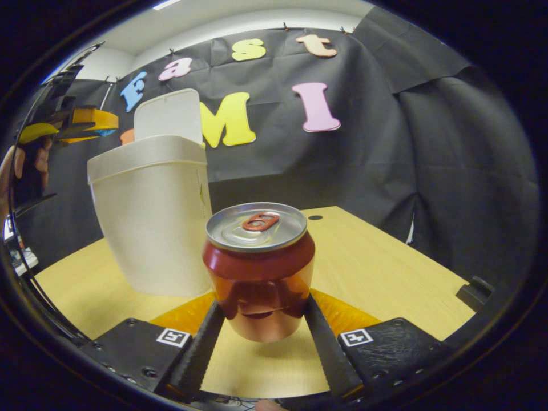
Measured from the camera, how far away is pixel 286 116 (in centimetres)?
72.4

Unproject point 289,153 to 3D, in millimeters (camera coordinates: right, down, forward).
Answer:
(70, -259, 761)

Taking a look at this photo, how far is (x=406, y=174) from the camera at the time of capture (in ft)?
2.269

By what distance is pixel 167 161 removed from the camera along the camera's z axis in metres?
0.219

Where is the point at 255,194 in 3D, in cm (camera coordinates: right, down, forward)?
(-8.3, -5.4, 81.5)

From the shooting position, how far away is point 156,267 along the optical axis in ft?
0.776

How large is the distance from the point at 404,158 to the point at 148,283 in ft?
3.383

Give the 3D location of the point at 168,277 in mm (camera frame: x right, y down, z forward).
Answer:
(-177, 137, 246)

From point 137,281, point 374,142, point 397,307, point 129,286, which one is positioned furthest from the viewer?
point 374,142

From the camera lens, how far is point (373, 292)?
21.8 cm

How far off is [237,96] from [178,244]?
2.699 ft

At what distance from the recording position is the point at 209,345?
69mm

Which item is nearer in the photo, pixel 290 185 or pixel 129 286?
pixel 129 286

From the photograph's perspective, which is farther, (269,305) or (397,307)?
(397,307)

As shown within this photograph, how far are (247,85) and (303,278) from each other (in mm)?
957

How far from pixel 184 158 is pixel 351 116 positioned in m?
0.751

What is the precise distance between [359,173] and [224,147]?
633 mm

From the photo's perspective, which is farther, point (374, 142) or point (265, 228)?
point (374, 142)

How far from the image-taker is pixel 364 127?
2.231ft

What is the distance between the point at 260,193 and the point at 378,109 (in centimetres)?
74.1

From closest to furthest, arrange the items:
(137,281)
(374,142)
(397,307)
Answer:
(397,307) < (137,281) < (374,142)

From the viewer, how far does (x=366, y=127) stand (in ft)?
2.230

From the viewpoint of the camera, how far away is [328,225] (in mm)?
570
